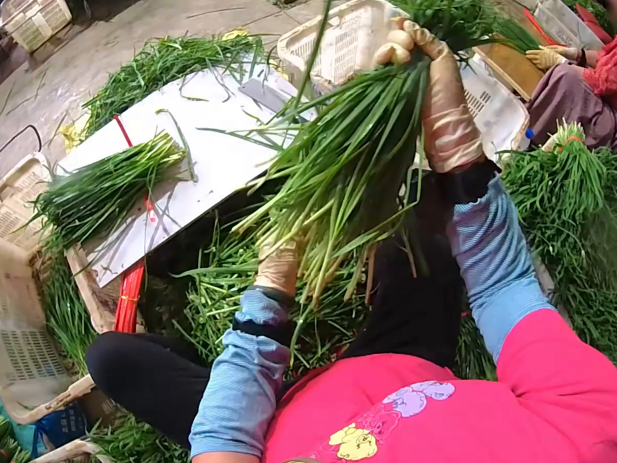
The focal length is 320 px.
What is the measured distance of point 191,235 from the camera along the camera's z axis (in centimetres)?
68.1

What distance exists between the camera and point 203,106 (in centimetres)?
74.5

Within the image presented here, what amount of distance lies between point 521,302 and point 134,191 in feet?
2.391

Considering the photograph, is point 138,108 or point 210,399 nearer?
point 210,399

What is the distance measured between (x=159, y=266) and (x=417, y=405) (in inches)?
25.12

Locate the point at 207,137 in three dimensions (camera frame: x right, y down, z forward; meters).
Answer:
(-0.241, -0.225, 0.712)

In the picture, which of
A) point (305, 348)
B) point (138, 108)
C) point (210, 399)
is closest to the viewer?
point (210, 399)

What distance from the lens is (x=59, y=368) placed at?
0.748m

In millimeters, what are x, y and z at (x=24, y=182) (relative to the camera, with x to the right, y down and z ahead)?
(-897, -144, 696)

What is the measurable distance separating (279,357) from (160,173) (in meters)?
0.470

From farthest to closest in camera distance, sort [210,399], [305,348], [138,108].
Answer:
1. [138,108]
2. [305,348]
3. [210,399]

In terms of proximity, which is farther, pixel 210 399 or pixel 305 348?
pixel 305 348

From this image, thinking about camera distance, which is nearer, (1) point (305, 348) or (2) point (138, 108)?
(1) point (305, 348)

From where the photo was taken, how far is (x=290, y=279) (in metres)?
0.447

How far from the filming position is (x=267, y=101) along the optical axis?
0.754m

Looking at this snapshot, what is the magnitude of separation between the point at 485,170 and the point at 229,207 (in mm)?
531

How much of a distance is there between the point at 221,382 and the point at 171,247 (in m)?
0.404

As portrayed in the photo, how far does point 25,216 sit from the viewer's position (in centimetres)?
80.7

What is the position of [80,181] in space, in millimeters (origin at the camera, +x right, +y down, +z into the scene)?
(-530, -111, 595)

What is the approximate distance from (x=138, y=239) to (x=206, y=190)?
0.189 meters

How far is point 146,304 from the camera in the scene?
0.868m

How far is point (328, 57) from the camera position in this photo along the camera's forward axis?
973mm

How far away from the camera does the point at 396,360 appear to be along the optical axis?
1.350ft
